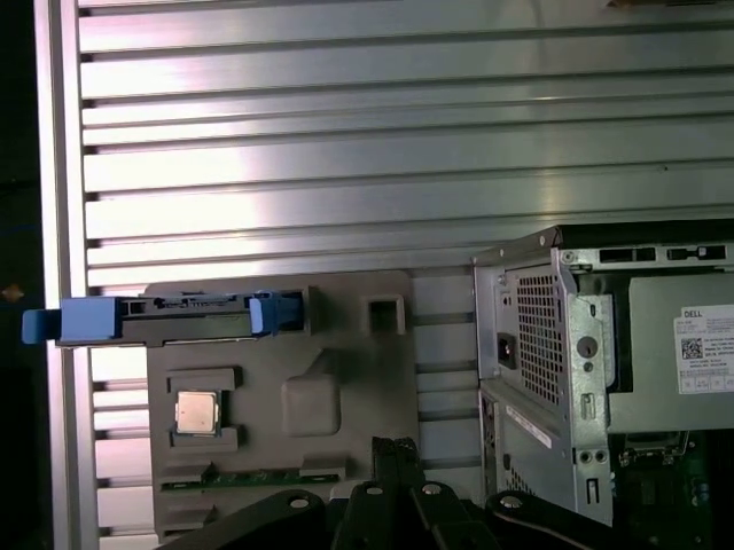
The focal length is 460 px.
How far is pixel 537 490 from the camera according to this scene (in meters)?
0.25

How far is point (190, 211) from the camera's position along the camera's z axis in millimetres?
380

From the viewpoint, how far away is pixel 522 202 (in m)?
0.38

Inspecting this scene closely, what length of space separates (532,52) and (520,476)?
1.106ft

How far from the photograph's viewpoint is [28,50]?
1228mm

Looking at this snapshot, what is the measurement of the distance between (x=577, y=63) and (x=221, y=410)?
41.8cm

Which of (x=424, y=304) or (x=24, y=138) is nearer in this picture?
(x=424, y=304)

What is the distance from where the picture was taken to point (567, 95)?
38.5 centimetres

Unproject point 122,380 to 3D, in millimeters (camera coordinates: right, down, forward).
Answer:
(-204, 84, 375)

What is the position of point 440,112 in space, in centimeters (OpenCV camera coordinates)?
(6.2, -14.2, 38.3)

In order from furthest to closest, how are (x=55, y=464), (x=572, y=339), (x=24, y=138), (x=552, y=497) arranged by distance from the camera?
(x=24, y=138)
(x=55, y=464)
(x=552, y=497)
(x=572, y=339)

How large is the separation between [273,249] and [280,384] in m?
0.11

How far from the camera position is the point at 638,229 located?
0.21 m

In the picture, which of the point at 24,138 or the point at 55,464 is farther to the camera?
the point at 24,138

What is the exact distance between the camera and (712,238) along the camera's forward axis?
21.1 cm

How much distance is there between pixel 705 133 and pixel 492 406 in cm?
30.1

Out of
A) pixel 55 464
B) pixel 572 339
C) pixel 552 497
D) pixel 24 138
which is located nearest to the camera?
pixel 572 339

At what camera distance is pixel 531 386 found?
29.0 cm

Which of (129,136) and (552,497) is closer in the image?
(552,497)

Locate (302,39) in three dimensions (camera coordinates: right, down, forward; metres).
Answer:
(-0.056, -0.205, 0.383)

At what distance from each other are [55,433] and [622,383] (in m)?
0.42

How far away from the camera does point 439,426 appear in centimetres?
37.5

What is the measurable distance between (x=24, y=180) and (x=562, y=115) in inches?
54.24
